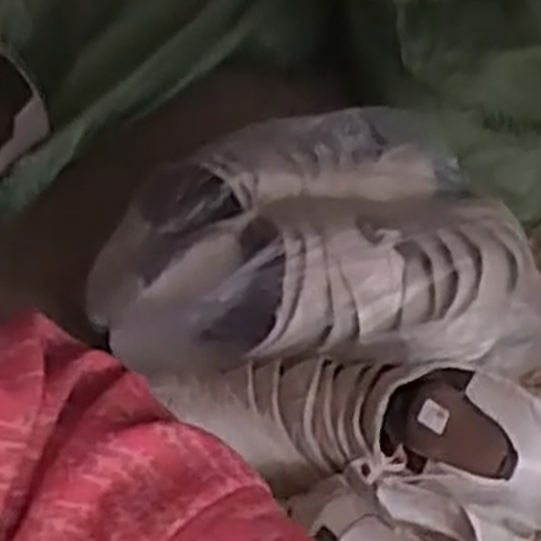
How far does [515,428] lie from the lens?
0.871 meters

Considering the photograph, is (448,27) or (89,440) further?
(448,27)

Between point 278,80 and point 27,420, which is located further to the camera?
point 278,80

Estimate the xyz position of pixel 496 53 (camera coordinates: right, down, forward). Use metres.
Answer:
(0.254, -0.244, 1.062)

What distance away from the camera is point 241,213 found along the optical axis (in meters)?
0.977

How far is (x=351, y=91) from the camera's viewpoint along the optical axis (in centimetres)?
122.3

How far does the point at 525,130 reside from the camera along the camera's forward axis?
41.85 inches

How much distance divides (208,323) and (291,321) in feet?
0.270

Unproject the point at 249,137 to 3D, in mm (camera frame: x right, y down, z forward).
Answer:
(-23, -146, 1062)

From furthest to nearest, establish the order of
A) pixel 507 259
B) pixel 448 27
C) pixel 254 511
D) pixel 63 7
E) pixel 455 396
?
pixel 63 7 → pixel 448 27 → pixel 507 259 → pixel 455 396 → pixel 254 511

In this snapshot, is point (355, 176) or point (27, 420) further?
point (355, 176)

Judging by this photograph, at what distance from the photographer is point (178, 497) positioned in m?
0.297

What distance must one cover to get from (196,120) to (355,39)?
234mm

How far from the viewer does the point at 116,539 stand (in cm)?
29.5

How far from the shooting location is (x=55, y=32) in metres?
1.261

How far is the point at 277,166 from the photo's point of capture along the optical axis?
102.2 centimetres

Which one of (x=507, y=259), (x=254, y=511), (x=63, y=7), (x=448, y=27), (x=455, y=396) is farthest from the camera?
(x=63, y=7)

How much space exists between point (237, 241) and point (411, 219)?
0.569 feet

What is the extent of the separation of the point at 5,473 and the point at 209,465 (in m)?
0.060

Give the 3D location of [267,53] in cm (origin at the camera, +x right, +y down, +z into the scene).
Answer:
(-0.3, -27.9, 123.7)

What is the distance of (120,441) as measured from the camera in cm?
30.4

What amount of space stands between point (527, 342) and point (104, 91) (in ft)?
1.925

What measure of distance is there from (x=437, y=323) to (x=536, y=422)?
5.08 inches
